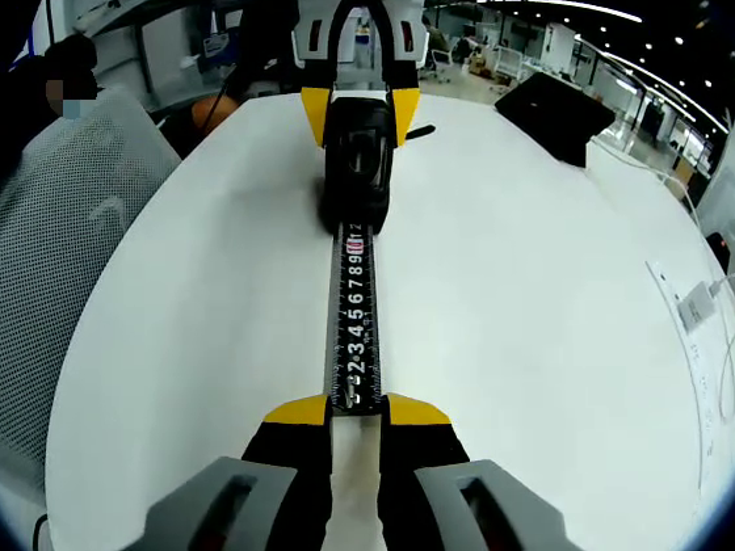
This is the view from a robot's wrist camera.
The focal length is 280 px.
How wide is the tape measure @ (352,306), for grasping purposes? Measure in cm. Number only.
2.4
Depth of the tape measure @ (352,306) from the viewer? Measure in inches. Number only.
5.8
